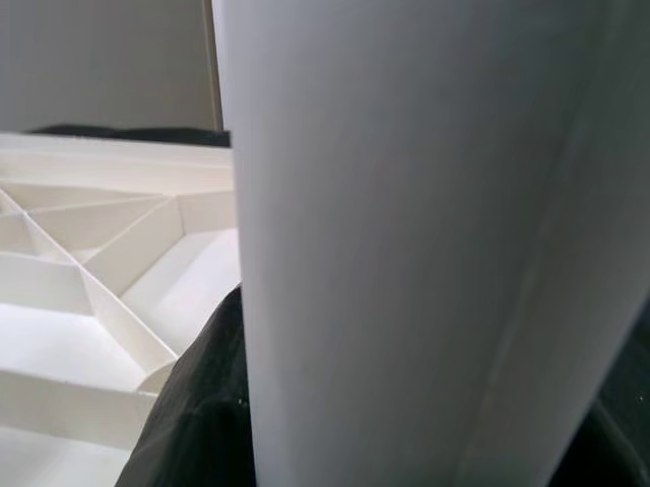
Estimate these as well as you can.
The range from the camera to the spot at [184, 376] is 6.3 centimetres.
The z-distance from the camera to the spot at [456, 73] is 3.9 centimetres.
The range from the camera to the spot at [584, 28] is 3.7 centimetres.
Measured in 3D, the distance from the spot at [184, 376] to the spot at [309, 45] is 5.0 centimetres.
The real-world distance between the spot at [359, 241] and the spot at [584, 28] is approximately 3.0 centimetres.
